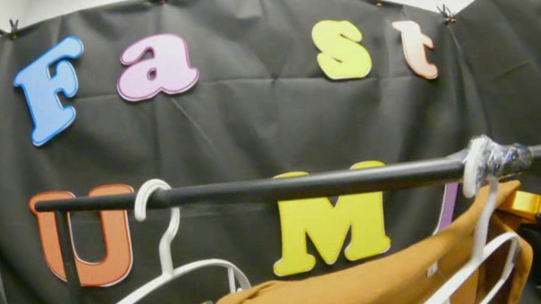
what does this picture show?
it shows a clothing rack with hangers and a brownish garment in front of a black backdrop with colorful letters on it.
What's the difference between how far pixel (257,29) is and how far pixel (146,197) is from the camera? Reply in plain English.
It's 52.9 cm farther away.
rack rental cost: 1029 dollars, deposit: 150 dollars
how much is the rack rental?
the rack rental costs 1029 dollars.
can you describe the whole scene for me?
a dark metal clothes rail runs across the view with white hangers on it, and a tan-brown garment hangs at the right. behind it is a wrinkled black sheet decorated with big colorful cutout letters, in blue, pink, yellow and orange. the sheet looks clipped up along its top edge.
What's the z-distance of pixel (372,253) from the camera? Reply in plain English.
I'd estimate 67.9 cm.
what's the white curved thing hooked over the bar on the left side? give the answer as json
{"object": "clothes hanger"}
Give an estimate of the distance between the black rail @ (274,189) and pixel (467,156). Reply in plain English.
approx 12.1 cm
